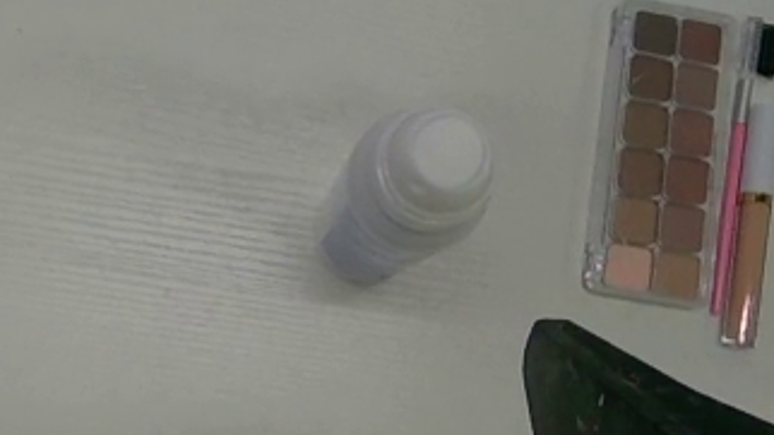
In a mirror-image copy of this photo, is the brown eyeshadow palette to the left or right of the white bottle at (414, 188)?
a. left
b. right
a.
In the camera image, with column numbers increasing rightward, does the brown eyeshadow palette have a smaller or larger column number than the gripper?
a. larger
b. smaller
a.
